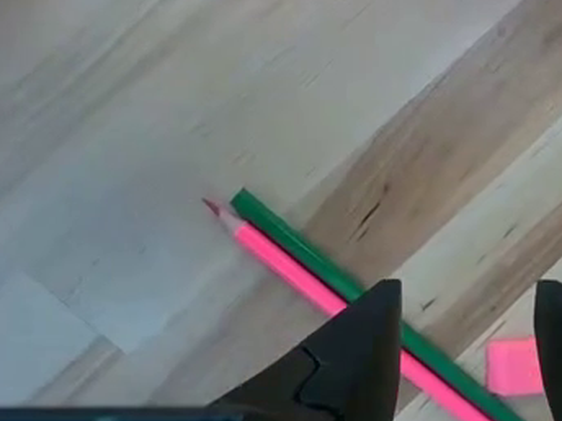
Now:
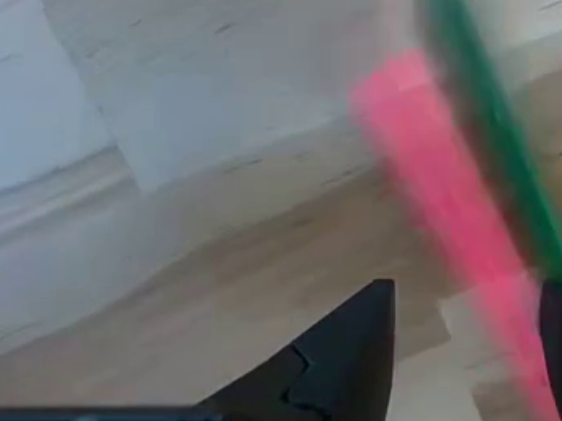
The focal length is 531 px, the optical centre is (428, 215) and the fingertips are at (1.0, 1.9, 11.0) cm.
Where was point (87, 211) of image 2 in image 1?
[94, 383]
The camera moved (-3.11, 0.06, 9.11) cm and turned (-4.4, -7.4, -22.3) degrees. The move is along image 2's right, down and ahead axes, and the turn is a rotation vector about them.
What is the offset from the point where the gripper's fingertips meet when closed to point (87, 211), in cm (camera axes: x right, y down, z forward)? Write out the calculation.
Same point in image 1: (94, 383)
Lens distortion: small
Without the rotation = (94, 383) rotated by (4.4, 7.4, 22.3) degrees = (158, 216)
Parallax in x = 158 - 87 = 71 px
Pixels from centre = 158 - 428 = -270 px
Depth = (focal length * move right - pixels from centre * move ahead) / parallax = (531 * (-3.11) - (-270) * 9.11) / 71 = (-1651.41 - (-2459.7)) / 71 = 808.29 / 71 = 11.4 cm
Right of the camera = (x - centre x) * depth / focal length = (87 - 428) * 11.4 / 531 = -7.3 cm
Down from the camera = (y - centre y) * depth / focal length = (211 - 215) * 11.4 / 531 = -0.1 cm
Offset = (right, down, depth) - fingertips = (-7.3, -0.1, 11.4) - (1.0, 1.9, 11.0) = (-8.3, -2.0, 0.4) cm
Between the fingers? no
